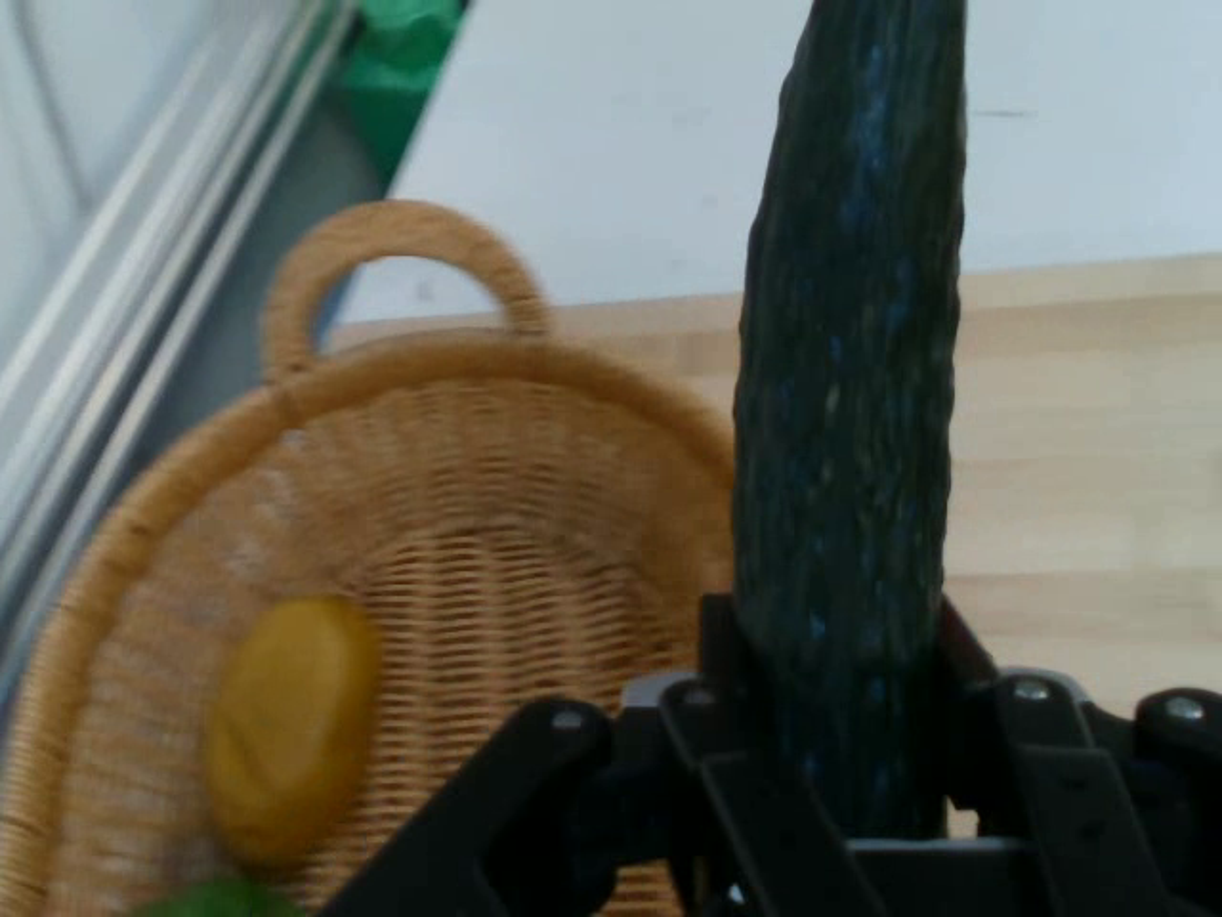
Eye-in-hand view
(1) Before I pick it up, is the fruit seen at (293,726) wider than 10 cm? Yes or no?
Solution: no
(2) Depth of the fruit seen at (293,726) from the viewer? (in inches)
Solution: 14.7 in
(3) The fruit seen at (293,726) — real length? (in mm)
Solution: 88 mm
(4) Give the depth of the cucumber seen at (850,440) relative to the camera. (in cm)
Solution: 15.0 cm
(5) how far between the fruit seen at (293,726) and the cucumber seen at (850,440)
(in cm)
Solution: 27.6 cm
